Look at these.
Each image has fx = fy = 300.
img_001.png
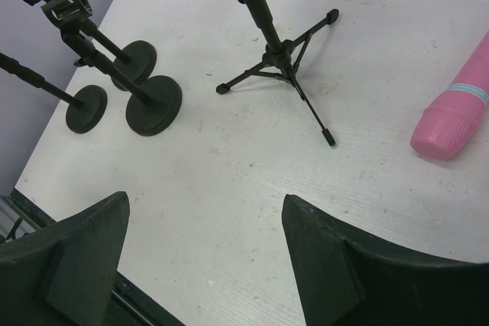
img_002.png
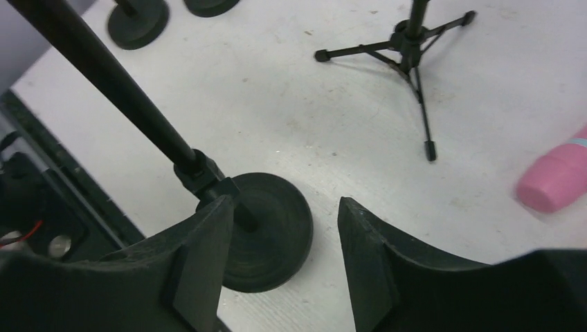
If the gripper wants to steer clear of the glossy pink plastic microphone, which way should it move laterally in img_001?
left
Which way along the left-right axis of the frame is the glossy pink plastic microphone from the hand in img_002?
right
